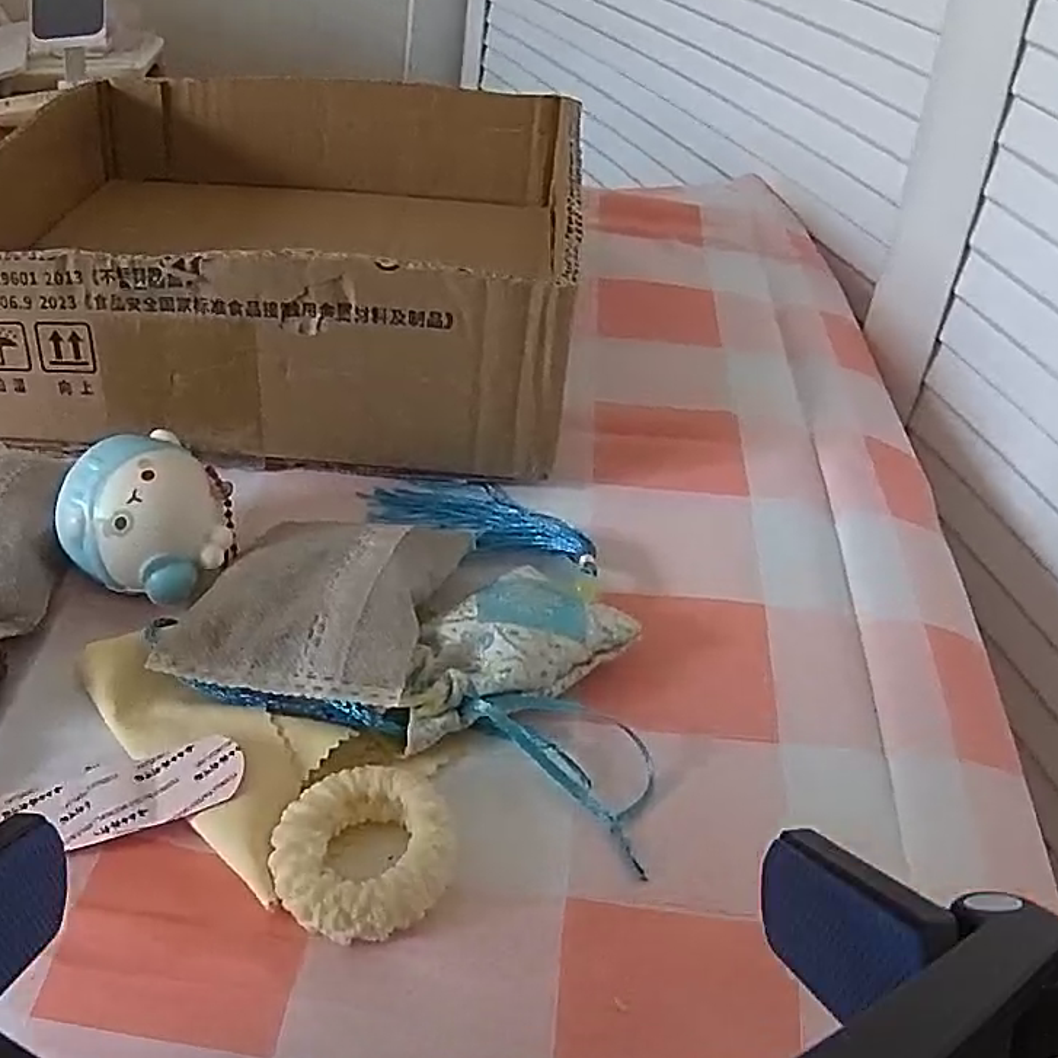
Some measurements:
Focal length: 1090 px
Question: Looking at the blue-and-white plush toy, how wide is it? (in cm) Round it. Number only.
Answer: 5

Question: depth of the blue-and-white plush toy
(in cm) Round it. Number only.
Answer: 29

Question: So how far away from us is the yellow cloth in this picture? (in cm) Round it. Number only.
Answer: 28

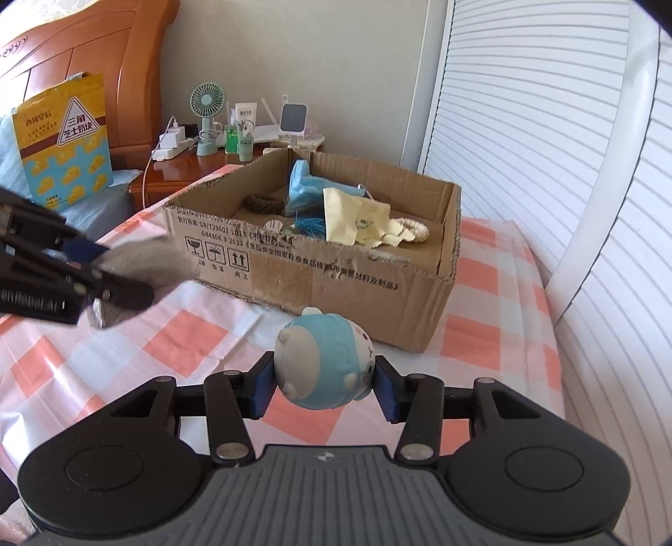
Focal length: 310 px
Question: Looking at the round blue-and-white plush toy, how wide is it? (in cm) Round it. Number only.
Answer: 4

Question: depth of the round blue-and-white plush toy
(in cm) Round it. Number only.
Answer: 12

